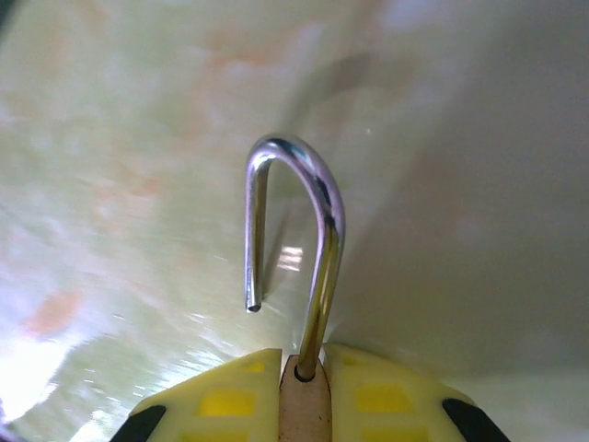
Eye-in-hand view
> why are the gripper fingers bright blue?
They're not blue, they're yellow.
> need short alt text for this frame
A shiny curved metal bar sticks out from a gripper over a glossy marbled surface.
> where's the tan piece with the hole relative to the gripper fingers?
It's between the two gripper fingers at the bottom of the view.
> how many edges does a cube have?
A cube has 12 edges.
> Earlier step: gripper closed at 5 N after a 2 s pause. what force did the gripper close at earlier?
It closed at 5 N.
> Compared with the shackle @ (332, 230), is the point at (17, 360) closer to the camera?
no
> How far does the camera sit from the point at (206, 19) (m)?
0.065 meters
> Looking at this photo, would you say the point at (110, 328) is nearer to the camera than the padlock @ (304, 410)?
no
